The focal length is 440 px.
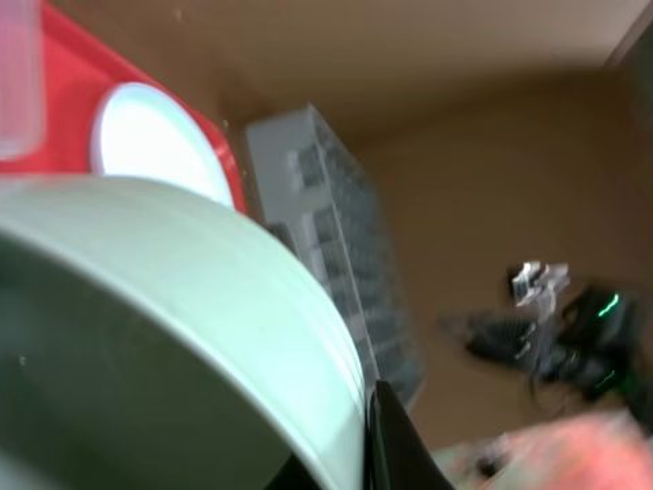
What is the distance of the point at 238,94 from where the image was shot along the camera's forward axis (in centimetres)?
67.9

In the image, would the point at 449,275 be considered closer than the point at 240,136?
No

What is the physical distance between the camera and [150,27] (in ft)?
1.59

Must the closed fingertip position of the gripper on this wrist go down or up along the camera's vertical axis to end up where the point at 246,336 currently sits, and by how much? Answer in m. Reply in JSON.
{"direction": "up", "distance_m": 0.021}

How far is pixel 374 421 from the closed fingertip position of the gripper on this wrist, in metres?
0.02

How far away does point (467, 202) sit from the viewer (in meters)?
1.08

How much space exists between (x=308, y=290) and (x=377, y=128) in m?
1.03

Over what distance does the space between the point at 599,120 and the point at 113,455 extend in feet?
3.96

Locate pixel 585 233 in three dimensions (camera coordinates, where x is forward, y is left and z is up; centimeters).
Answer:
(100.6, -62.3, 2.8)

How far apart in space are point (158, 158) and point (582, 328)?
494mm

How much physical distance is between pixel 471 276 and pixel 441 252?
9.4cm

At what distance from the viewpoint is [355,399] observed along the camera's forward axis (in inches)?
3.17

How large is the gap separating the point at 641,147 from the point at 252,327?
122.6 centimetres

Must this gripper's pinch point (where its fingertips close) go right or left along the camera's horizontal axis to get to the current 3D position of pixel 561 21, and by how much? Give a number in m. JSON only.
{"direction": "right", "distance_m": 0.430}

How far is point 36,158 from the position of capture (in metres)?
0.30

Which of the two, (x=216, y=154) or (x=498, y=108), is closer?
(x=216, y=154)

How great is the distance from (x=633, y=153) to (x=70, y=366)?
47.84 inches

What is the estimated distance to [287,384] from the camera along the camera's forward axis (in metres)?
0.07

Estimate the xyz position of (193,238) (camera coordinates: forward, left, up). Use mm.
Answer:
(75, 22, 1)

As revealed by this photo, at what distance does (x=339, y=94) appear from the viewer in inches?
34.24

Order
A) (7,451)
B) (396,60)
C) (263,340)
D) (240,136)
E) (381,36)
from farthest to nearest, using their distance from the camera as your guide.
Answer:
(396,60) → (381,36) → (240,136) → (7,451) → (263,340)

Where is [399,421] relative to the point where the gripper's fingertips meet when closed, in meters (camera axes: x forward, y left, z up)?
(-0.023, -0.005, 0.005)

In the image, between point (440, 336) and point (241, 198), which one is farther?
point (440, 336)

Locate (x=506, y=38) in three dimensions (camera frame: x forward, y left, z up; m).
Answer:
(0.804, -0.341, 0.390)

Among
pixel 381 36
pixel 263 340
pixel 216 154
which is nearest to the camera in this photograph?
pixel 263 340

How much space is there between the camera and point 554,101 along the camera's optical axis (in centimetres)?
104.6

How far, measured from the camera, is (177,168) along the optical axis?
0.45m
